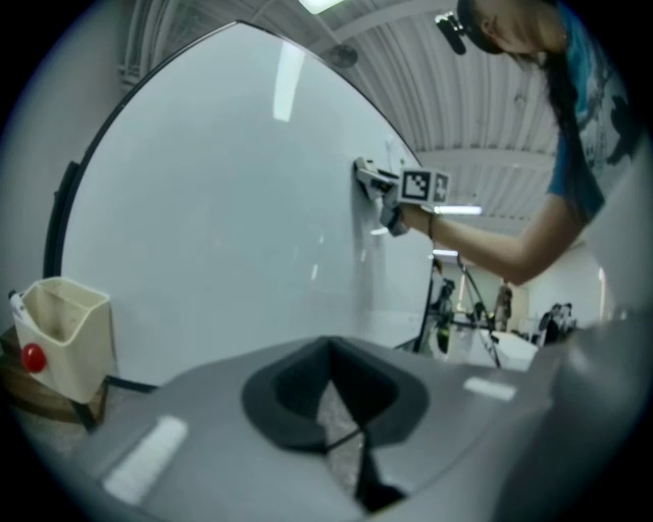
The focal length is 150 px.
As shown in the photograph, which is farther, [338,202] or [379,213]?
[379,213]

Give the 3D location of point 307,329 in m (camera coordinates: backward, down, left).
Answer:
(-0.286, 0.136, 0.039)

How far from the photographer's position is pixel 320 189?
29.3 cm

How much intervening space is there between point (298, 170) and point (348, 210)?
13.9 cm

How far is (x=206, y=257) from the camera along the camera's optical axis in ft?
0.606

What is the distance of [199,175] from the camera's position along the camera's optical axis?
16.9cm

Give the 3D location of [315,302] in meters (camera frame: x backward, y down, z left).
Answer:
(-0.295, 0.082, 0.023)

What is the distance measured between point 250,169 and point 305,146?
0.420ft

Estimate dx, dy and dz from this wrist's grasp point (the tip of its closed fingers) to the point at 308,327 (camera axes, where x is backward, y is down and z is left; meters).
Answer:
(-0.178, 0.079, 0.045)

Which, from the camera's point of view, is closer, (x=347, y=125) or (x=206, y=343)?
(x=206, y=343)

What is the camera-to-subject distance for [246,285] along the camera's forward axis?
21.9 centimetres

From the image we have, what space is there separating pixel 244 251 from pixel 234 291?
6.2 centimetres

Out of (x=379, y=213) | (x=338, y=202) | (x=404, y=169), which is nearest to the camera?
(x=404, y=169)

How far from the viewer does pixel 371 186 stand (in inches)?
12.10

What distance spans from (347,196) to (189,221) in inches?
12.03

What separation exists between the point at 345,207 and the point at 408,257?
13.79 inches

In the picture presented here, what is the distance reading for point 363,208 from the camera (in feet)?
1.214

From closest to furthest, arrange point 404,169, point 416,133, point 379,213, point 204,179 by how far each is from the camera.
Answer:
point 204,179 → point 404,169 → point 379,213 → point 416,133

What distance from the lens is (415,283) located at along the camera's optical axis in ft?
1.962

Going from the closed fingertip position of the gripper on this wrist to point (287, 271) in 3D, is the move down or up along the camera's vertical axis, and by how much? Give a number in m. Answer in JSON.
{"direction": "up", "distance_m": 0.035}

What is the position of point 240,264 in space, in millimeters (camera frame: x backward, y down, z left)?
(-213, 6, 131)

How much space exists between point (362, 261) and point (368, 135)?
15.45 inches

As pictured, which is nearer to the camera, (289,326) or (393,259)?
(289,326)

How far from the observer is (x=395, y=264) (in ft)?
1.555

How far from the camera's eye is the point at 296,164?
0.258 m

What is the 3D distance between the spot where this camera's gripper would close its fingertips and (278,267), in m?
0.171

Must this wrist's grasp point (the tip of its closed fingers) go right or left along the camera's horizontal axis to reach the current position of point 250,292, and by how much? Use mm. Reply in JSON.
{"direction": "left", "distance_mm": 128}
